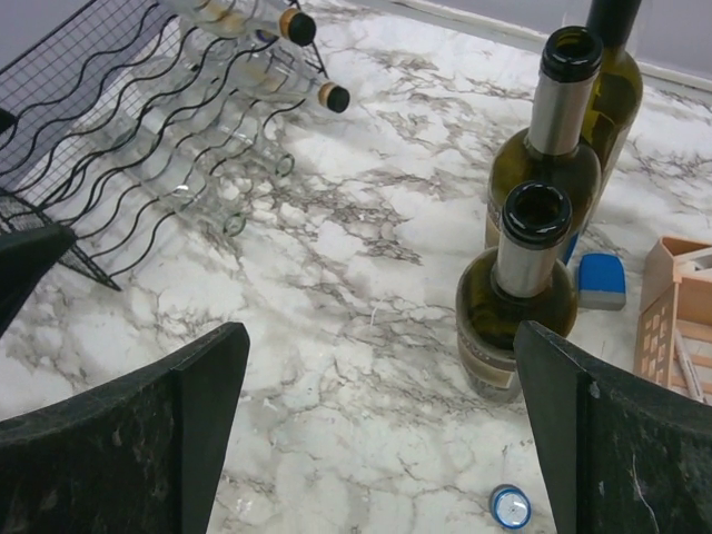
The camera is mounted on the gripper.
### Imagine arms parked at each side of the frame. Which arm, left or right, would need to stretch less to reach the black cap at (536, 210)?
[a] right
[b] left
a

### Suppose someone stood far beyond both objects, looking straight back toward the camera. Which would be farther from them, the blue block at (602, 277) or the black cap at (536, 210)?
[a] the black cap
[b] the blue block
a

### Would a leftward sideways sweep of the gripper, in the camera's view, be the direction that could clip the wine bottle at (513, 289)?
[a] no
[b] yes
a

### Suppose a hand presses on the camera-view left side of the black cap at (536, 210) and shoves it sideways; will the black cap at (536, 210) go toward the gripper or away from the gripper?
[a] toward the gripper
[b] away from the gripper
b

